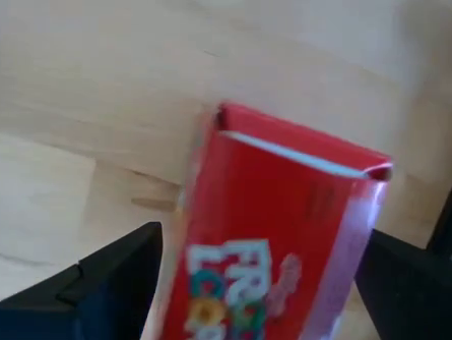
Operator: What is the depth value of the red cereal box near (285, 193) (meters)?
Robot: 0.063 m
Operator: what correction lines the end effector up with the red cereal box? horizontal and vertical
Answer in meters.
Robot: 0.001 m right and 0.031 m up
